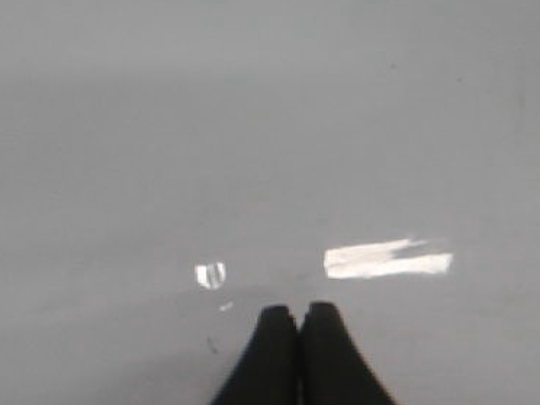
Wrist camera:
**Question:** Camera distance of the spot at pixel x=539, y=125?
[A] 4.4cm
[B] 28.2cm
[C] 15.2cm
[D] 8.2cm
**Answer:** [C]

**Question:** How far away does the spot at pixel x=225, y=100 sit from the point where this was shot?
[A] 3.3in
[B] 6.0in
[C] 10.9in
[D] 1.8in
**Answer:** [B]

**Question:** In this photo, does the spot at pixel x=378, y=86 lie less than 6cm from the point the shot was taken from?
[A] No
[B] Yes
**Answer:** [A]

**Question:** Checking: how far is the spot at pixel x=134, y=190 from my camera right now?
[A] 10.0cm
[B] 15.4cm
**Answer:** [B]

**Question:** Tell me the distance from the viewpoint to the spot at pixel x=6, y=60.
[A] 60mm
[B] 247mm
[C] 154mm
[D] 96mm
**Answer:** [C]

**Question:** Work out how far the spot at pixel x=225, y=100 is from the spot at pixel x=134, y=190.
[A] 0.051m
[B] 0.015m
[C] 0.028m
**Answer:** [C]

